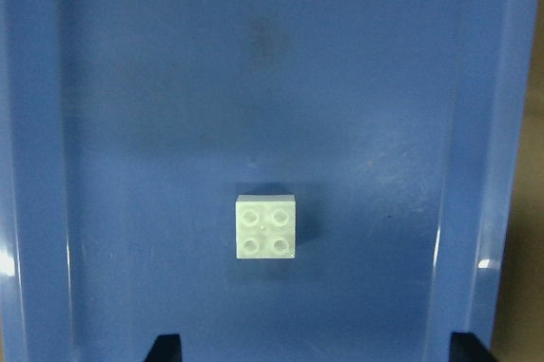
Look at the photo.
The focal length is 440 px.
the block camera range:
242 mm
true width of the block:
32 mm
